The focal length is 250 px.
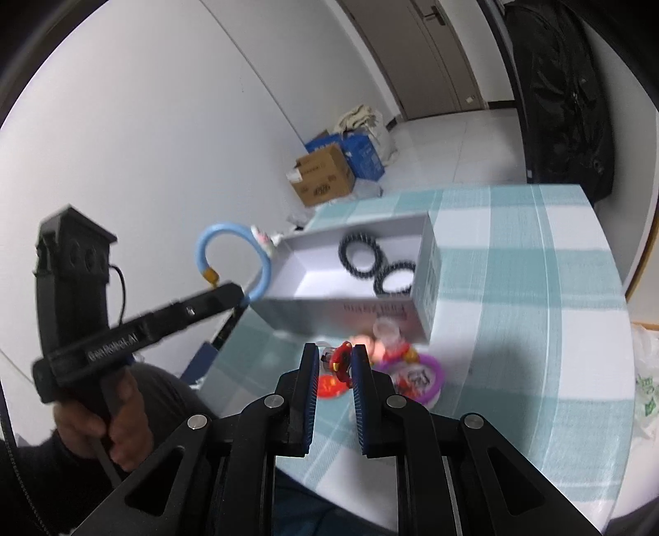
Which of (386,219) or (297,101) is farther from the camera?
(297,101)

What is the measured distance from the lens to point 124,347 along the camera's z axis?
0.294ft

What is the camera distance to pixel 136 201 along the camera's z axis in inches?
27.28

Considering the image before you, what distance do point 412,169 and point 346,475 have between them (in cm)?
151.3

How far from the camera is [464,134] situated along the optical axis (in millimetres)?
1377

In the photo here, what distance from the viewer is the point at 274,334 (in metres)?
0.29

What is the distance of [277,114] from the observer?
3.655 feet

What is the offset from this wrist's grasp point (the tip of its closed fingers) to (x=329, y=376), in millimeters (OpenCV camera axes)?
(-7, 42, 79)

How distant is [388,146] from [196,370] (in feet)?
5.37

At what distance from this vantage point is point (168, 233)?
822 millimetres

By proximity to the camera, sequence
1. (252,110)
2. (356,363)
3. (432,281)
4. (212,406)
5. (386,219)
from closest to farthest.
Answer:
(356,363) → (432,281) → (386,219) → (212,406) → (252,110)

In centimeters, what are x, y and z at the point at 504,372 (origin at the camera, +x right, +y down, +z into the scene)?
(12.0, 6.1, 14.4)

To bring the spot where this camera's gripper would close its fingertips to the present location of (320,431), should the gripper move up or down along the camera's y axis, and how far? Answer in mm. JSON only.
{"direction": "down", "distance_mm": 81}

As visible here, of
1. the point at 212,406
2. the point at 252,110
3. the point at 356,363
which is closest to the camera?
the point at 356,363

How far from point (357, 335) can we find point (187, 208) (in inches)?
37.84

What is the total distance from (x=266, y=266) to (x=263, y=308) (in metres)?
0.10

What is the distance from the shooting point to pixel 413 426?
0.07 metres

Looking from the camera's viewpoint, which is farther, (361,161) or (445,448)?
(361,161)

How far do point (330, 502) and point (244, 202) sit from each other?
1.15m

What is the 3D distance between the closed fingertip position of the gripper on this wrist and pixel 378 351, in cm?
7.9

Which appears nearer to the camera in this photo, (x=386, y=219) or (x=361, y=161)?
(x=386, y=219)

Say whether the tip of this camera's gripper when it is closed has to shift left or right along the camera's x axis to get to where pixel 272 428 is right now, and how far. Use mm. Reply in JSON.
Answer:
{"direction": "left", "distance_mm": 21}

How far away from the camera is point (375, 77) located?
1785mm

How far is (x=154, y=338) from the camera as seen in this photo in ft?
0.35

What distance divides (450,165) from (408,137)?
2.582 ft

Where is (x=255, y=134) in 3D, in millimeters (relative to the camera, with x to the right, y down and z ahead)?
(-391, -740, 1044)

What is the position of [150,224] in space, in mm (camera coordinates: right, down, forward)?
(-703, -232, 757)
